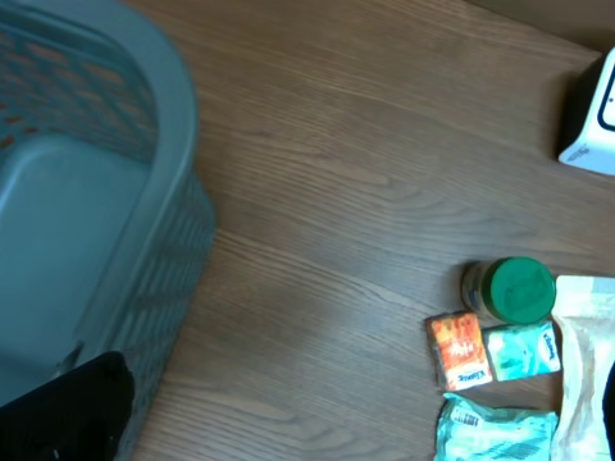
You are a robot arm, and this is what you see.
If this photo were mirrored left to right, would the part of the basket at (74, 218) end up on the left half?
[A] yes [B] no

B

Which way should the wrist camera pan, left or right, to bring the orange packet at (455, 337) to the middle of the image?
[A] right [B] left

A

Taking x to grow rightward, would the offset dx = x_object - x_centre for the green lid be negative or positive?
[A] negative [B] positive

B

A puck slides from the orange packet at (455, 337) horizontally toward the left border of the image. Will it go over the image's central vertical line?
[A] yes [B] no

A

